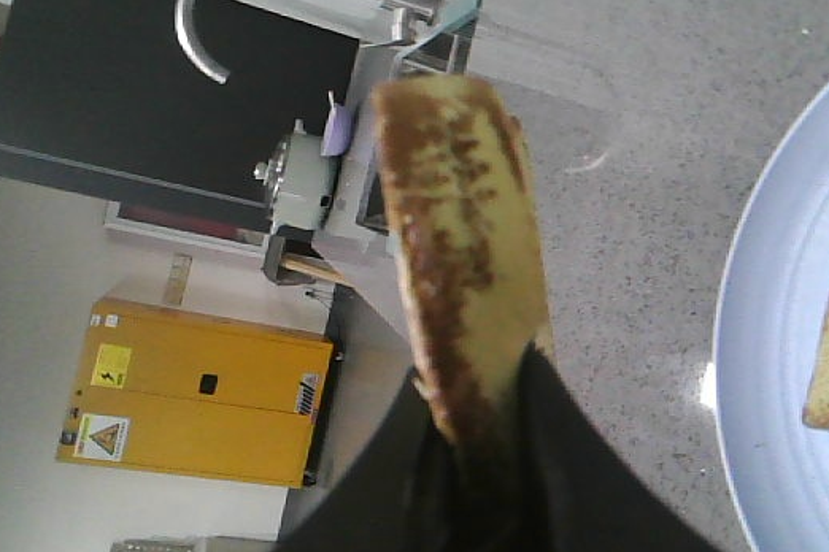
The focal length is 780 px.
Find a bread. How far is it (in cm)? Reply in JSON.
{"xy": [456, 176], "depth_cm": 9.2}
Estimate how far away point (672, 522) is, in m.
0.071
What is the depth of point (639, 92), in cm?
51.1
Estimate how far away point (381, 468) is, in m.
0.083
